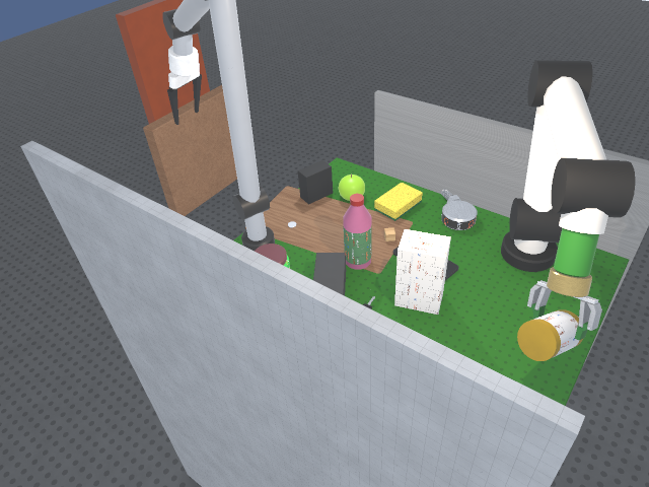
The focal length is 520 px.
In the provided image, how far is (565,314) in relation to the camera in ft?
3.010

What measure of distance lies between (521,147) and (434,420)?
110.9cm

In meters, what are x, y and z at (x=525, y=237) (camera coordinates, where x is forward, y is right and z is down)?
(1.137, 0.439, -0.012)

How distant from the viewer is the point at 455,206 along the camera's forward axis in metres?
1.316

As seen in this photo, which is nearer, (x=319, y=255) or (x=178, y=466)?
(x=319, y=255)

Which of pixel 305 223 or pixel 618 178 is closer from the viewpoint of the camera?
pixel 618 178

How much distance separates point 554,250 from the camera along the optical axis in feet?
3.867

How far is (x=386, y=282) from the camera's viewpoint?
3.871ft

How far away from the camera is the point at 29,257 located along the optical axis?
2.363 meters

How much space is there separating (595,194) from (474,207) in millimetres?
497

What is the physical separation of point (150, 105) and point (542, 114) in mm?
1940

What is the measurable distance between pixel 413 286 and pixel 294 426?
0.407 metres

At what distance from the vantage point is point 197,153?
2438 millimetres

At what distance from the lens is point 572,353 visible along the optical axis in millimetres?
1011

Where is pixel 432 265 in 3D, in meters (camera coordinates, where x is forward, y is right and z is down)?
(1.015, 0.210, 0.042)

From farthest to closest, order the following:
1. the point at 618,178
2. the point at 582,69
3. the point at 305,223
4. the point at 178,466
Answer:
1. the point at 178,466
2. the point at 305,223
3. the point at 582,69
4. the point at 618,178

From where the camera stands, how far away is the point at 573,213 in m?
0.846

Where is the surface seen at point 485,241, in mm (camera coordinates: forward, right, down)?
(1263, 390, -4)

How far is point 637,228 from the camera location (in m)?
1.384

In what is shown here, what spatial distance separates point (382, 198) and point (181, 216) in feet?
2.567

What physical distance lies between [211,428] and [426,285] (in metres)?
0.540

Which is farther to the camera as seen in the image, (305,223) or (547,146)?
(305,223)

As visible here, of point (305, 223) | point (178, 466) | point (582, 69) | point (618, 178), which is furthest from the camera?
point (178, 466)
